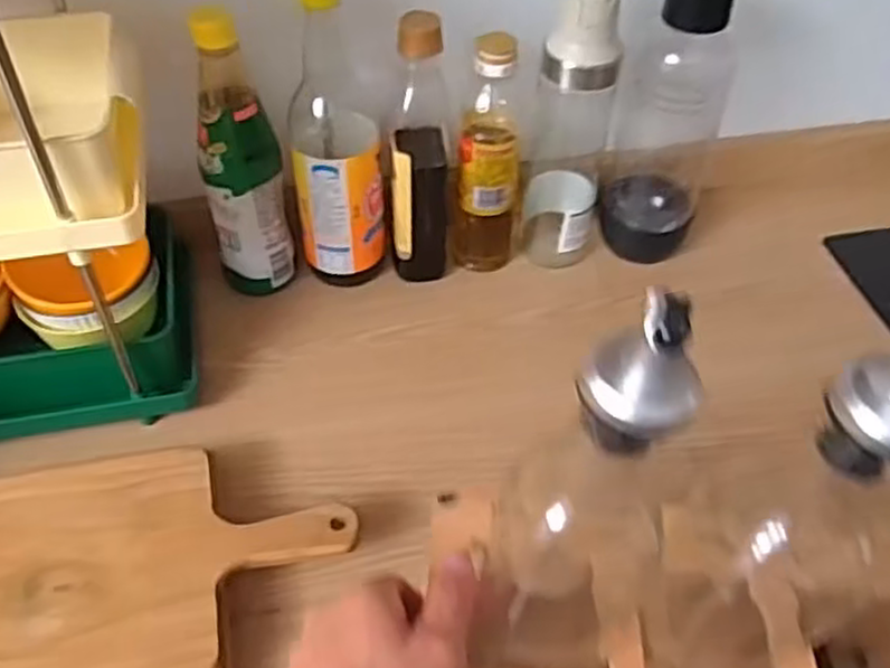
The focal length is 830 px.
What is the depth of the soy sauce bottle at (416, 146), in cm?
73.0
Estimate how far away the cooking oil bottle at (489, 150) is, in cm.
74.1
